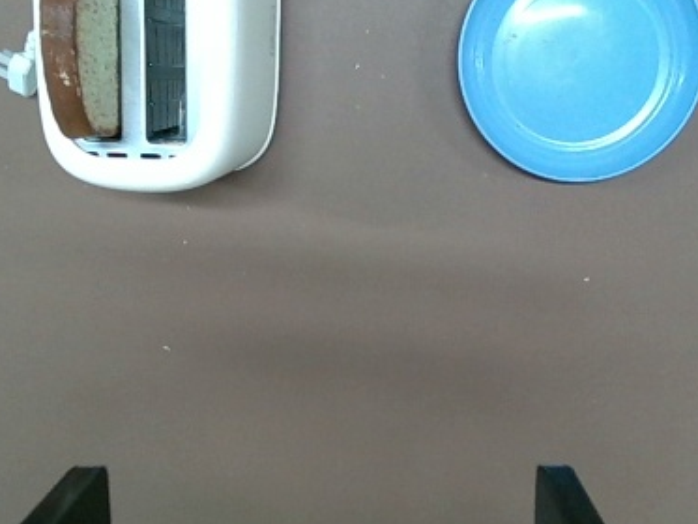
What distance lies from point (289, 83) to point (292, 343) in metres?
0.23

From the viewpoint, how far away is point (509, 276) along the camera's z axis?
63.2 centimetres

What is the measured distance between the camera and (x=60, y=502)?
13.8 cm

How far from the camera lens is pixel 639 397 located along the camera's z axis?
0.65 m

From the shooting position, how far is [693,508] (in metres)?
0.68

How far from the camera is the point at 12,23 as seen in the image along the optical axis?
60.5cm

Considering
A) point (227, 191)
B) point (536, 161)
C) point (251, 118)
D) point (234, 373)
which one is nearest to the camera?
point (251, 118)

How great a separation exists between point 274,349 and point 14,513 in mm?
311

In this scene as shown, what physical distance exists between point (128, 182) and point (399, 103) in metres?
0.24

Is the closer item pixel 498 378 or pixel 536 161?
pixel 536 161

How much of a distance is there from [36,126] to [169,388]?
26.2 cm

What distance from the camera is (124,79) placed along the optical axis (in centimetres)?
45.4

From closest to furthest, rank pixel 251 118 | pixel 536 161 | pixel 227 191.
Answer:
1. pixel 251 118
2. pixel 536 161
3. pixel 227 191

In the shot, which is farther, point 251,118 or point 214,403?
point 214,403

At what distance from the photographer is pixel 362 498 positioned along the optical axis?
697 mm

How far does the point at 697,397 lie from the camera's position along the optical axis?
649 mm

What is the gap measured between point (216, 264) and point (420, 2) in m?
0.28

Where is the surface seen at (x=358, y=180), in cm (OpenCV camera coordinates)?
(0.8, -7.0, 62.0)

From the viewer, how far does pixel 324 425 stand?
680mm

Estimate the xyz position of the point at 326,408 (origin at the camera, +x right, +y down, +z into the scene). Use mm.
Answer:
(-20, 133, 675)

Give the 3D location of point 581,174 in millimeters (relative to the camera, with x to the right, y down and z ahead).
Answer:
(191, -72, 587)

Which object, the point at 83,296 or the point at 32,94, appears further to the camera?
the point at 83,296

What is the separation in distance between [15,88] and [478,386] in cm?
47.3
